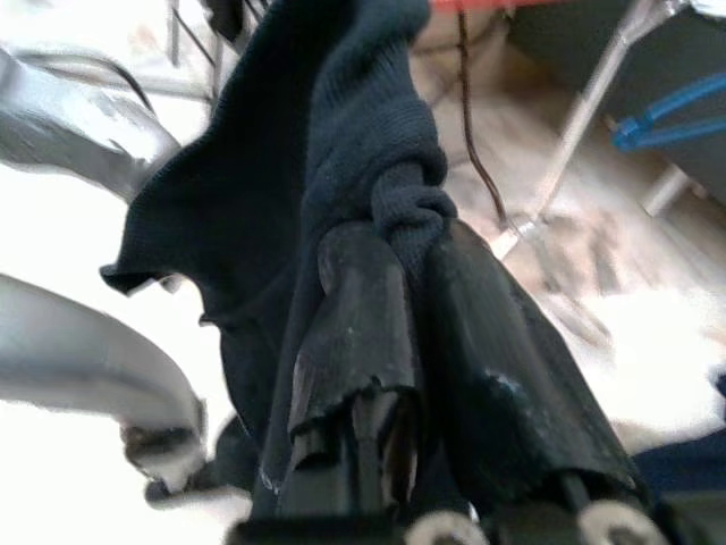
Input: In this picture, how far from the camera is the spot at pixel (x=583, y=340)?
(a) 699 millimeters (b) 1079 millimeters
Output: (b)
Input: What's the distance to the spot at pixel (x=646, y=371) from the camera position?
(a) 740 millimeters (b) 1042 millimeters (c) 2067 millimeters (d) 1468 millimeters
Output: (b)
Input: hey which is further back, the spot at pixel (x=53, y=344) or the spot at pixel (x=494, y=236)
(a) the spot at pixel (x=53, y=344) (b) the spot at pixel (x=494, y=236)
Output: (b)
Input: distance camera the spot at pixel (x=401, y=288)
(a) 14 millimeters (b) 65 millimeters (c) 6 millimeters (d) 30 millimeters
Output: (b)
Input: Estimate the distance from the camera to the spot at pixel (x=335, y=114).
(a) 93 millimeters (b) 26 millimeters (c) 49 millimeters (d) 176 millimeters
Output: (a)
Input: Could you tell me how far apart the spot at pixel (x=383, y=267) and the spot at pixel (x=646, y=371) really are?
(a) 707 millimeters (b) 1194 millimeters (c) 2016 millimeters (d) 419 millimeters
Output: (b)
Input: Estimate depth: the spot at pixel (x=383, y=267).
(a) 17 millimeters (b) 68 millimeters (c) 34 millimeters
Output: (b)
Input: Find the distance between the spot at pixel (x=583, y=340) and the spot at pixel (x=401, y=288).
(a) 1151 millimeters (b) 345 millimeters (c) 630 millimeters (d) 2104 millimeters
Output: (a)
